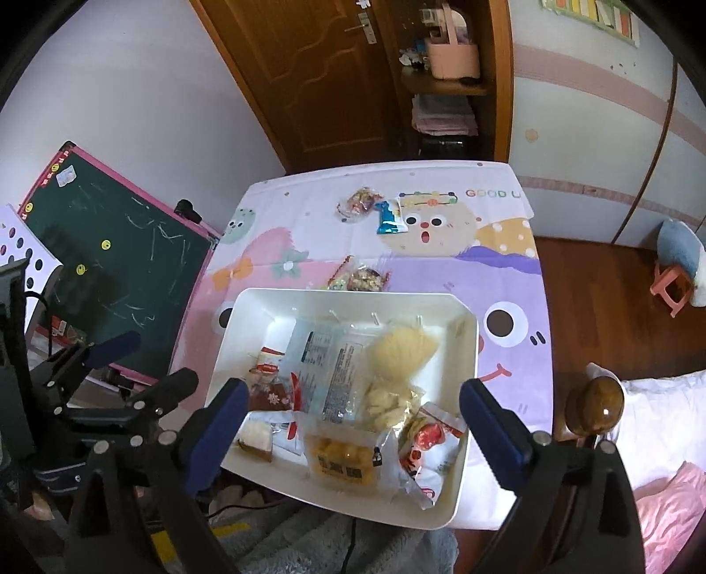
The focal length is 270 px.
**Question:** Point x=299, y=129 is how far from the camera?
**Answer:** 141.3 centimetres.

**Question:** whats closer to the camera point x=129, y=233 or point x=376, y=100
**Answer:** Point x=129, y=233.

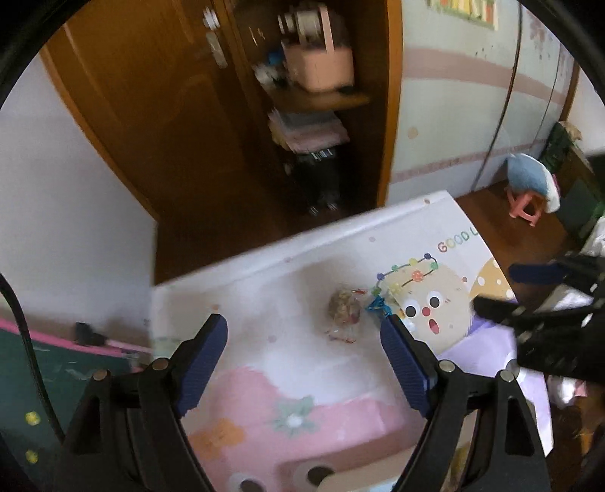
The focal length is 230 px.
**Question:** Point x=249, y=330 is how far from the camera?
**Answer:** 35.3 centimetres.

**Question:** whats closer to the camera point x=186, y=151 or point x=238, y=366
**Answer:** Point x=238, y=366.

